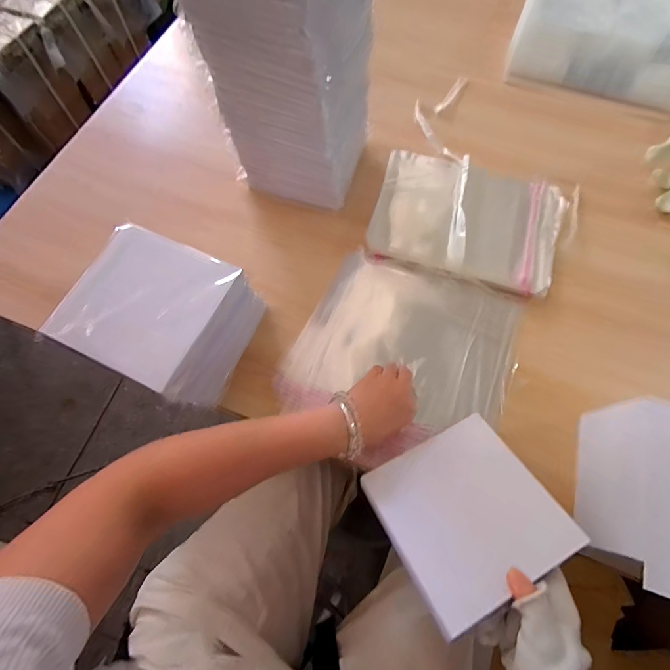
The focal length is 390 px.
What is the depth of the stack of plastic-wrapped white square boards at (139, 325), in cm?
45.1
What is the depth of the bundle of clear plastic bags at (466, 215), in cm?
57.2
